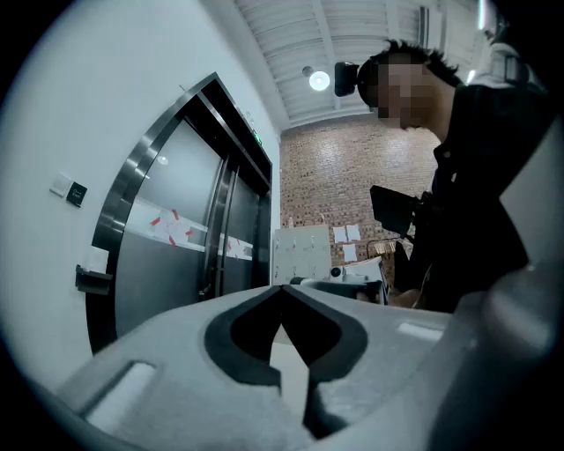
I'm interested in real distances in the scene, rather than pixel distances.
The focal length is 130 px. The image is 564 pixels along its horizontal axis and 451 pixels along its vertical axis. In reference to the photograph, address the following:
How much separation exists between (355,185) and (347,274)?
3.077m

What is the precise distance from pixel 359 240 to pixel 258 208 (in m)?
1.992

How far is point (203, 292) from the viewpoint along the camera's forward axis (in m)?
0.985

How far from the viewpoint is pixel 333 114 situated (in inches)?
152.95

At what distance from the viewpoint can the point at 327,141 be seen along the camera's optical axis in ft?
11.501

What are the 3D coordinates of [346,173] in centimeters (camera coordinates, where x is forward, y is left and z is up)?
(287.7, -151.3, 118.3)

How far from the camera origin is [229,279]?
1.424 metres

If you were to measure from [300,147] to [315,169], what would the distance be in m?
1.114

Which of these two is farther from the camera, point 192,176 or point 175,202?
point 192,176

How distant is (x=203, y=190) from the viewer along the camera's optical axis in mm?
1253

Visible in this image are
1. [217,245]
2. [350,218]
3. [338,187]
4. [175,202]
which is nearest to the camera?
[175,202]

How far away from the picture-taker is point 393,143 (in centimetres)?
283.4

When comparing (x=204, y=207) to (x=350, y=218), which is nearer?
(x=204, y=207)

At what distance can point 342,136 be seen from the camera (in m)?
3.440

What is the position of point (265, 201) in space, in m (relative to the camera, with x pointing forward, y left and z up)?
(2.520, 0.335, 0.431)

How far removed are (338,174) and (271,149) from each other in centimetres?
188.6

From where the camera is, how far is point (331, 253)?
2315 mm

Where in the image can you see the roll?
(95,261)
